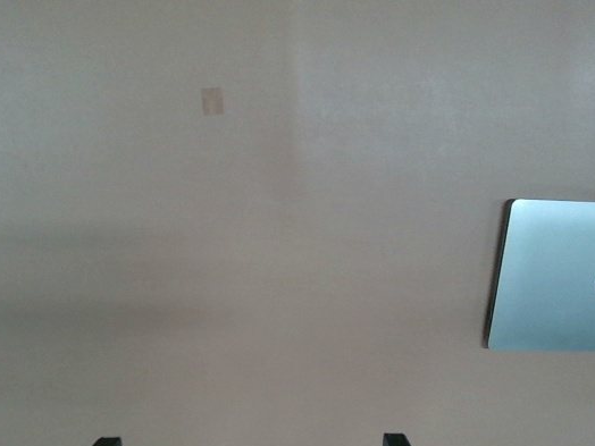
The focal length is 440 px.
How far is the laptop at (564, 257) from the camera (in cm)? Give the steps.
Real size ≈ 21.2 cm
Endpoints: (564, 201), (564, 350)
Size in pixels = 350 − 201 = 149 px
Distance = focal length × real size / size in pixels = 440 × 21.2 / 149 = 62.6 cm
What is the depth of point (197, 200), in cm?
54.2
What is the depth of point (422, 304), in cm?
59.6
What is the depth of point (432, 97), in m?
0.528
